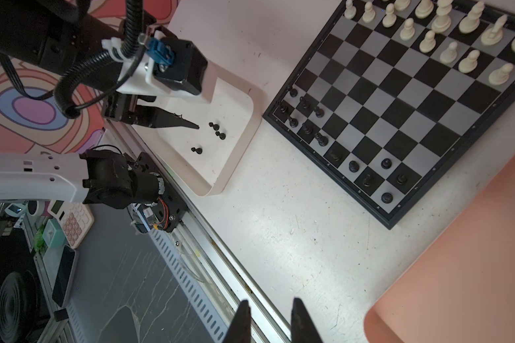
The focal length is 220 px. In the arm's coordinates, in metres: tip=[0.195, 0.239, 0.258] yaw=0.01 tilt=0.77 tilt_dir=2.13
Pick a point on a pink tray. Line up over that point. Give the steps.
Pink tray: at (487, 314)
Where the gripper would land: (345, 250)
Offset right in the image: about 0.142 m
Offset up in the image: about -0.055 m
Image right, in the arm's axes = (cos(yaw), sin(yaw)) = (cos(0.01), sin(0.01)) = (1.000, 0.010)
Image up, in the arm's axes = (-sin(yaw), cos(yaw)) = (-0.010, 1.000)
Move = offset right * image right + offset up * image up = 0.142 * (1.000, 0.010) + (-0.055) * (-0.010, 1.000) = (0.143, -0.054) m
Target = tip + move = (0.195, 0.239) + (0.143, -0.054) = (0.338, 0.185) m
Length of the move = sqrt(0.143^2 + (-0.054)^2) = 0.153 m
Lined up before moving (within 0.02 m)? 0.153 >= 0.02, so no
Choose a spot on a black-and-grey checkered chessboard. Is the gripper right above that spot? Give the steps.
Black-and-grey checkered chessboard: at (408, 110)
Where the gripper would land: (345, 250)
Offset right in the image: about 0.089 m
Offset up in the image: about 0.164 m
Image right, in the arm's axes = (cos(yaw), sin(yaw)) = (cos(0.01), sin(0.01)) = (1.000, 0.010)
Image up, in the arm's axes = (-sin(yaw), cos(yaw)) = (-0.010, 1.000)
Move = offset right * image right + offset up * image up = 0.089 * (1.000, 0.010) + 0.164 * (-0.010, 1.000) = (0.087, 0.165) m
Target = tip + move = (0.195, 0.239) + (0.087, 0.165) = (0.282, 0.404) m
Length of the move = sqrt(0.087^2 + 0.165^2) = 0.187 m
Lined up (within 0.02 m)? 0.187 >= 0.02, so no
